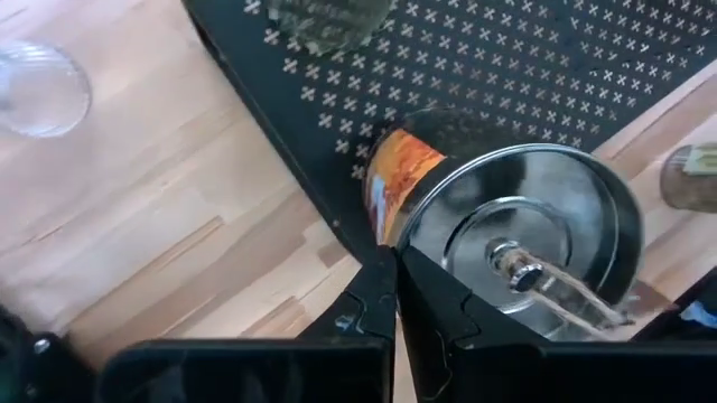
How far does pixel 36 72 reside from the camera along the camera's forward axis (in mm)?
268

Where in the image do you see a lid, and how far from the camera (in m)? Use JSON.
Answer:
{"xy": [505, 242], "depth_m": 0.118}

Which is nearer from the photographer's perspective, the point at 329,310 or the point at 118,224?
the point at 329,310

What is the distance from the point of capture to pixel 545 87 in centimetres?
22.2

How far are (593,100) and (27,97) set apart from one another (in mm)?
401

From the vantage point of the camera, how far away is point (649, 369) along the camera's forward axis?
36mm

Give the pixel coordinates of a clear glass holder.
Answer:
(40,83)

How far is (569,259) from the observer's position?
0.412 ft

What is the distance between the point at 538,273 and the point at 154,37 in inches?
12.48

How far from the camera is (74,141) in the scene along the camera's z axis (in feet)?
0.923

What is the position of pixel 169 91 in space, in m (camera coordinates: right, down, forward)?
(-0.155, -0.093, 0.292)

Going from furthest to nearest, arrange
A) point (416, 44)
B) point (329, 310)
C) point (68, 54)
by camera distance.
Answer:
point (68, 54), point (416, 44), point (329, 310)

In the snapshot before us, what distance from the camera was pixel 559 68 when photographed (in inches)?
8.75

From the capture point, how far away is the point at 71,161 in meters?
0.283

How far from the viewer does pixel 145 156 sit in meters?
0.295

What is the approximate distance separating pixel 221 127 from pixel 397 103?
0.574 ft

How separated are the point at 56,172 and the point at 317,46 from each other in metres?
0.244

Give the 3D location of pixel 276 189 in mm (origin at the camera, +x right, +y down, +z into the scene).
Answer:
(-76, -14, 326)

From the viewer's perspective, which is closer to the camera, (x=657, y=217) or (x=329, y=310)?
(x=329, y=310)
